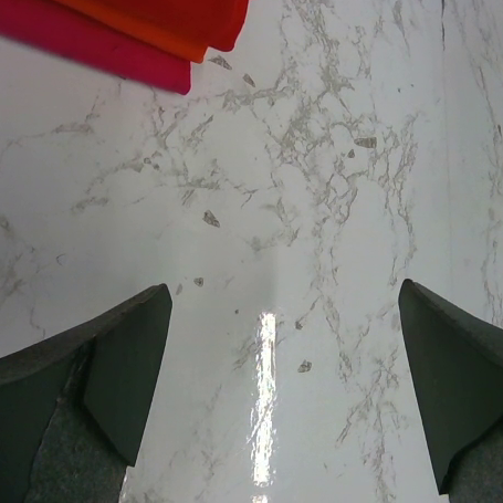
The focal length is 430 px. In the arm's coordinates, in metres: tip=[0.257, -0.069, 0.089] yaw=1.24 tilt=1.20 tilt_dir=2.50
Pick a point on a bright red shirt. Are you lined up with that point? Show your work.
Bright red shirt: at (148, 0)
Where the gripper would land if lowered straight down: (179, 305)
Offset right in the image ≈ -0.043 m
Offset up in the image ≈ 0.114 m
Image right, in the arm's axes = (cos(yaw), sin(yaw)) = (cos(1.24), sin(1.24)) = (0.325, 0.946)
Image up, in the arm's axes = (-sin(yaw), cos(yaw)) = (-0.946, 0.325)
Move = offset right × image right + offset up × image up = -0.043 × (0.325, 0.946) + 0.114 × (-0.946, 0.325) = (-0.122, -0.004) m
New position = tip + move = (0.257, -0.069) + (-0.122, -0.004) = (0.135, -0.073) m
Length of the move = √((-0.122)² + (-0.004)²) = 0.122 m
Lined up (within 0.02 m)? 0.122 ≥ 0.02, so no
